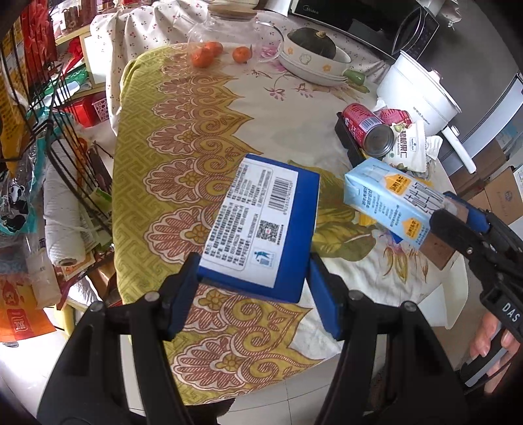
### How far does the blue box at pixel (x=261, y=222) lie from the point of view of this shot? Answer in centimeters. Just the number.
11.2

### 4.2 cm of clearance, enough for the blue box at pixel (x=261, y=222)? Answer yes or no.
no

